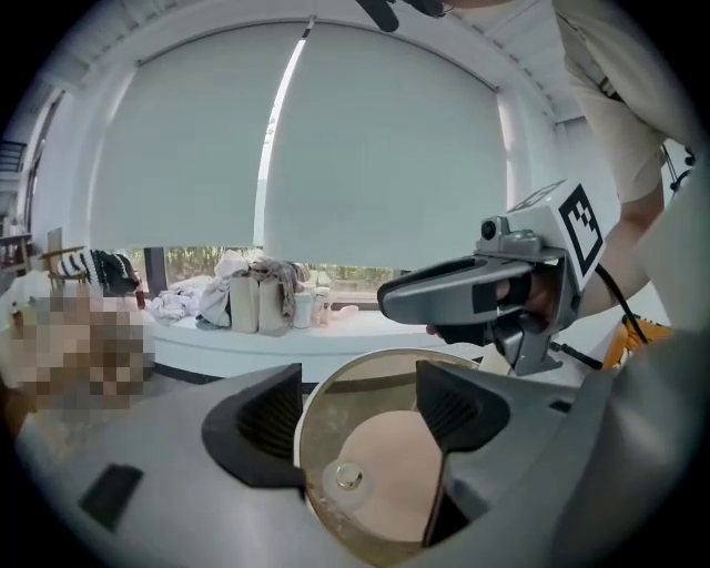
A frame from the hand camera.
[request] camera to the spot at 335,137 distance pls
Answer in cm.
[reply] 73.9 cm.
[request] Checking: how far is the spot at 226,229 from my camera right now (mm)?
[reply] 719 mm.
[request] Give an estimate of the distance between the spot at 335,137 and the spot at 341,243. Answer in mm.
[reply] 599 mm.
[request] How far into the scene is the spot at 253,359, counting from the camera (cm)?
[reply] 70.5 cm.
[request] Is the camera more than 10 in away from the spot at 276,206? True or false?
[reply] True.
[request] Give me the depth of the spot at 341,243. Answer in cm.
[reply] 87.3 cm.
